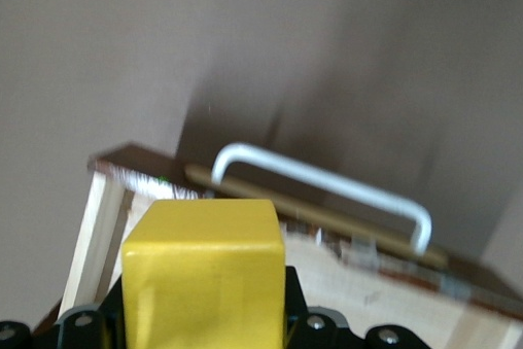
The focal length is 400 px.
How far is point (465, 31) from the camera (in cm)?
38.9
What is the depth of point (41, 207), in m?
0.49
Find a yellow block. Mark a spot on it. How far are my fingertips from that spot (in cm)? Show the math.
Where the fingertips would meet: at (213, 287), depth ≈ 16.4 cm
Yellow block: at (204, 290), depth ≈ 13.0 cm
Forward = object depth - fingertip depth = 13.0 - 16.4 = -3.4 cm
Right of the fingertips ≈ -0.1 cm
Down from the fingertips ≈ -1.1 cm
Distance = √(forward² + right² + down²) = √((-3.4)² + (-0.1)² + (-1.1)²) = 3.6 cm
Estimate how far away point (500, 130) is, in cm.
40.4
